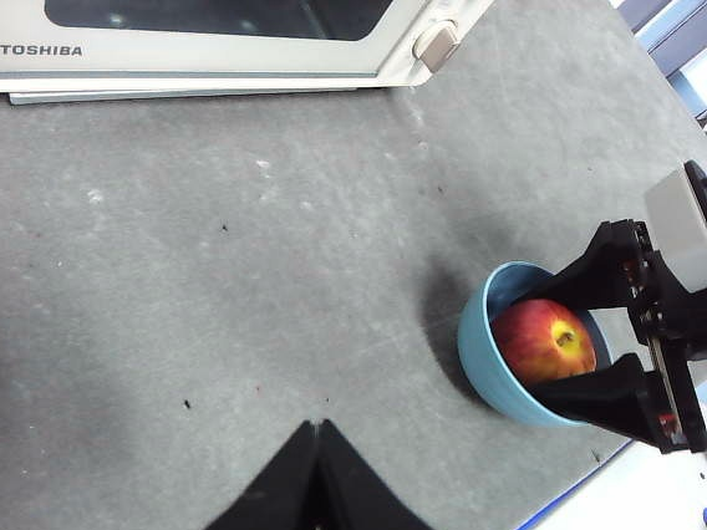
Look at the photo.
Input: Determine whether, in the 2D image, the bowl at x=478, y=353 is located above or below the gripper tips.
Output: Above
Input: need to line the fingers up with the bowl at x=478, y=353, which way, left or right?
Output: Right
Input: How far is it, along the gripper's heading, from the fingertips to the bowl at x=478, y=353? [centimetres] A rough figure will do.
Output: 23 cm
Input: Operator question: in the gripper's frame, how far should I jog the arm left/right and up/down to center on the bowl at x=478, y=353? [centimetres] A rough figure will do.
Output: Right by 10 cm, down by 9 cm
